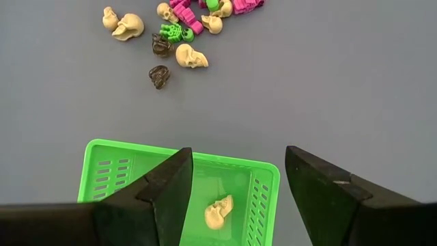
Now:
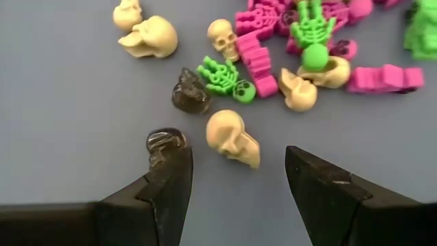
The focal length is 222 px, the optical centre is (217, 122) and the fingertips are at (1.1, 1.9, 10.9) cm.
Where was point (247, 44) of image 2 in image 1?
[179, 10]
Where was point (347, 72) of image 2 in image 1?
[230, 4]
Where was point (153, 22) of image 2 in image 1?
[127, 16]
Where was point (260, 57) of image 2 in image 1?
[187, 13]
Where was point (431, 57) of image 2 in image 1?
out of view
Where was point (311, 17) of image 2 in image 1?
out of view
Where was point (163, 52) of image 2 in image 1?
[138, 31]
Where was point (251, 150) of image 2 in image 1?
[200, 57]
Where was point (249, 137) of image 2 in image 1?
[197, 51]
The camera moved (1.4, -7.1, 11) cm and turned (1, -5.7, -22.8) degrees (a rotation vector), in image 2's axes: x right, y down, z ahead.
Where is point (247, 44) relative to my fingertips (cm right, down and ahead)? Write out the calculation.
Same point in image 1: (179, 10)
Lens distortion: small
With the camera's turn undone = (179, 10) rotated by (-1, 5.7, 22.8) degrees = (246, 13)
Shift in y = 13 - 44 = -31 px
Pixels from centre = 13 - 122 = -109 px
Depth = (focal length * move down - pixels from centre * move ahead) / shift = (222 * (-7.1) - (-109) * 11) / (-31) = (-1576.2 - (-1199)) / (-31) = -377.2 / (-31) = 12.2 cm
Right of the camera = (x - centre x) * depth / focal length = (247 - 217) * 12.2 / 222 = 1.6 cm
Down from the camera = (y - centre y) * depth / focal length = (44 - 122) * 12.2 / 222 = -4.3 cm
Offset = (right, down, depth) - fingertips = (1.6, -4.3, 12.2) - (1.1, 1.9, 10.9) = (0.5, -6.2, 1.3) cm
Between the fingers? no
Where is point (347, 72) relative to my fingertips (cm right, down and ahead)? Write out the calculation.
Same point in image 1: (230, 4)
Lens distortion: small
With the camera's turn undone = (230, 4) rotated by (-1, 5.7, 22.8) degrees = (296, 25)
Shift in x = 296 - 347 = -51 px
Pixels from centre = 296 - 217 = 79 px
Depth = (focal length * move right - pixels from centre * move ahead) / shift = (222 * 1.4 - 79 * 11) / (-51) = (310.8 - 869) / (-51) = -558.2 / (-51) = 10.9 cm
Right of the camera = (x - centre x) * depth / focal length = (347 - 217) * 10.9 / 222 = 6.4 cm
Down from the camera = (y - centre y) * depth / focal length = (72 - 122) * 10.9 / 222 = -2.5 cm
Offset = (right, down, depth) - fingertips = (6.4, -2.5, 10.9) - (1.1, 1.9, 10.9) = (5.3, -4.4, 0.0) cm
Between the fingers? no
